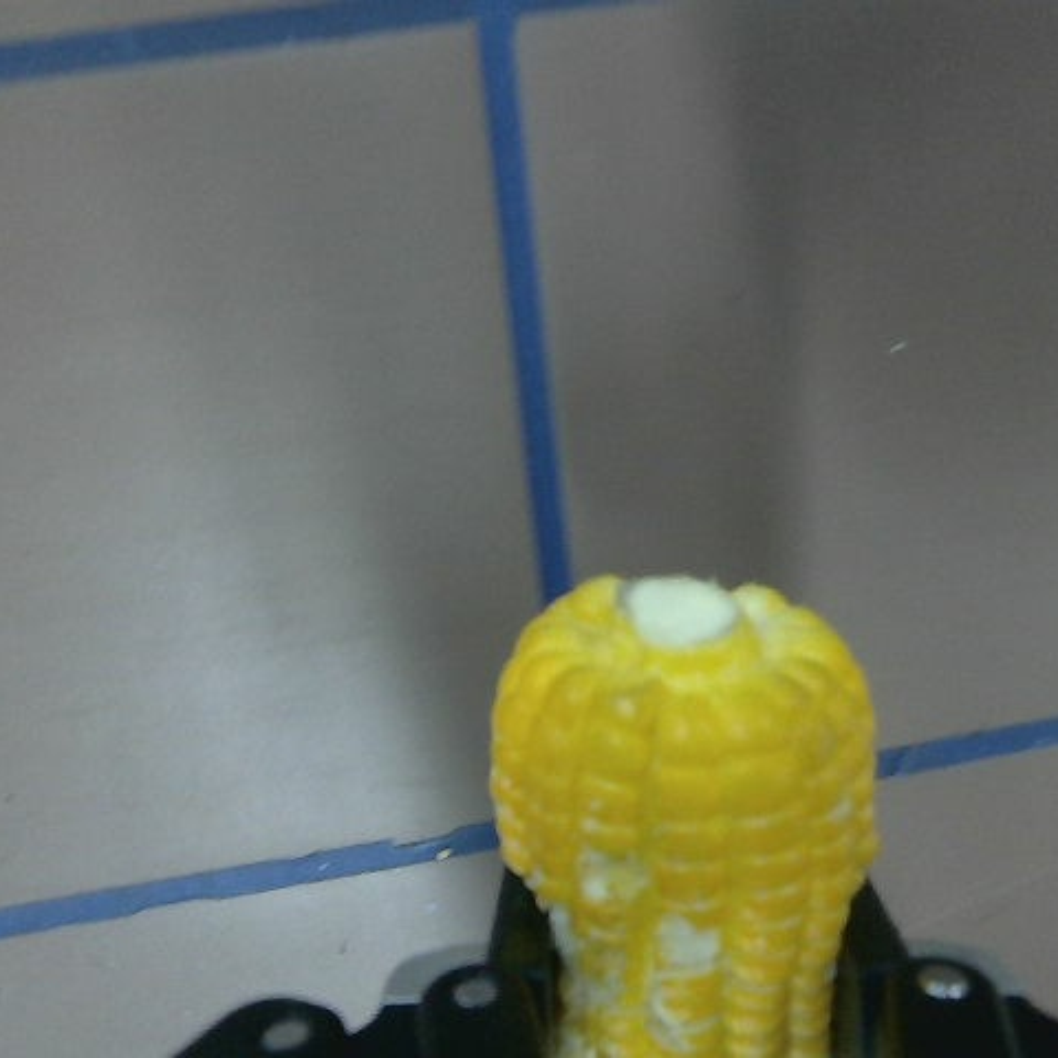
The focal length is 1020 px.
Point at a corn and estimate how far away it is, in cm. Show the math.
Position in the image: (686, 726)
Edge pixels: (497, 817), (871, 817)
Size in pixels = 871 − 497 = 374 px
Physical size ≈ 4.4 cm
Depth = focal length × physical size / size in pixels = 1020 × 4.4 / 374 = 12.0 cm
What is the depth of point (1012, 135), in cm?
31.1
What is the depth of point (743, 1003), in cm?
11.1
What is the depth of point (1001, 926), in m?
0.361
